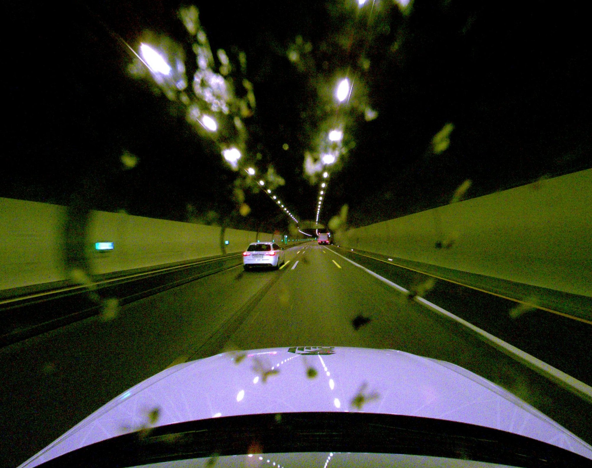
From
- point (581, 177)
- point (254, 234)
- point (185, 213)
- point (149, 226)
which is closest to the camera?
point (581, 177)

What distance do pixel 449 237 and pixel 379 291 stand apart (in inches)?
295

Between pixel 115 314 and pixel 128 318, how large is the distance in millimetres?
584

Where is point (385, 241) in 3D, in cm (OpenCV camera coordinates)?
(820, 70, 2574)

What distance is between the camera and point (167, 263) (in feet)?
64.1

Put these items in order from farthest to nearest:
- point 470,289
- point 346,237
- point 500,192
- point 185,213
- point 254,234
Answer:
1. point 346,237
2. point 254,234
3. point 185,213
4. point 500,192
5. point 470,289

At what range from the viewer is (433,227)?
15477mm

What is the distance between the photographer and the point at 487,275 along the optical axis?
10.1 metres

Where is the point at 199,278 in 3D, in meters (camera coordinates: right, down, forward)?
(-3.92, 1.81, 11.89)

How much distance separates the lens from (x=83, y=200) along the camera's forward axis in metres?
12.8

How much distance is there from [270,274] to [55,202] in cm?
880

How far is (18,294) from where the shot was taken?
8.57 meters

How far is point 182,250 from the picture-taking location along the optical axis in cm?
2260

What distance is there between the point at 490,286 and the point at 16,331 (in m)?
10.6

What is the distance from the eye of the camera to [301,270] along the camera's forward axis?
46.0 feet

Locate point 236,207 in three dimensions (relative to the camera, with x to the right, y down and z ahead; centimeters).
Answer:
(-665, -291, 3253)

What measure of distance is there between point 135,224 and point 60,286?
23.9 feet

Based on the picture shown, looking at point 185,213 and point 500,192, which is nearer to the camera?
point 500,192

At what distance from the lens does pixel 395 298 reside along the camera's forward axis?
712cm

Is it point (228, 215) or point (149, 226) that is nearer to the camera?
point (149, 226)

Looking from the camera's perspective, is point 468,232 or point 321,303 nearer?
point 321,303

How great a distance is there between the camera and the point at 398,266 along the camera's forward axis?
15.2 m

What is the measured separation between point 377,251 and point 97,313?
974 inches
